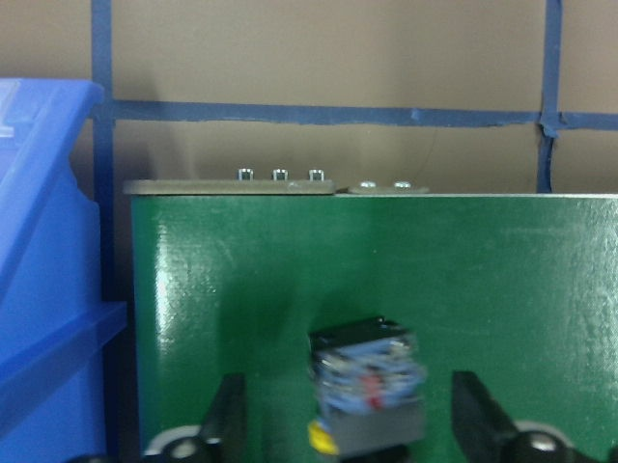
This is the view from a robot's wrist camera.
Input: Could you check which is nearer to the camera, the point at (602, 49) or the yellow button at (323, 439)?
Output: The nearer one is the yellow button at (323, 439).
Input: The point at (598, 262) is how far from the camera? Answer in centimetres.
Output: 20.8 cm from the camera.
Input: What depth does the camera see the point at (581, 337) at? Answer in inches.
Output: The point at (581, 337) sits about 8.3 in away.
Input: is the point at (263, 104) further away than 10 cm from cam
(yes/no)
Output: Yes.
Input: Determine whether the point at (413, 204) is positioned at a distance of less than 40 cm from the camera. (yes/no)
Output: Yes.
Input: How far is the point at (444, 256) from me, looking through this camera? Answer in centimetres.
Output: It's about 20.0 cm away.
